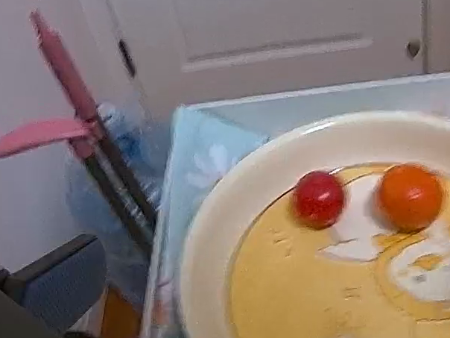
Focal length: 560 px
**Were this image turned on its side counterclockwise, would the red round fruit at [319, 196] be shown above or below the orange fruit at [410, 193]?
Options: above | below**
below

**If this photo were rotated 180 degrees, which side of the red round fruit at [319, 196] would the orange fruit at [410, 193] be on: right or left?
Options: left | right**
left

